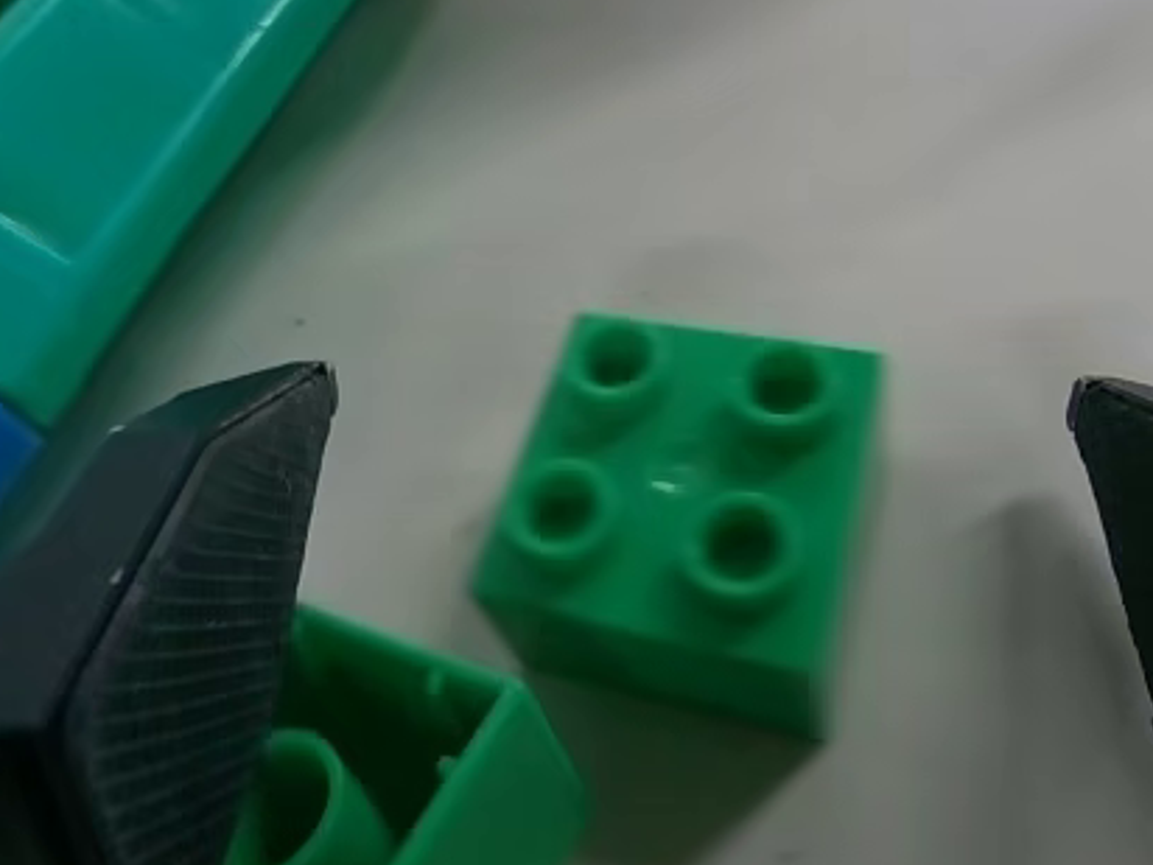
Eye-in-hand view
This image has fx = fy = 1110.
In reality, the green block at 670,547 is 3.2cm wide.
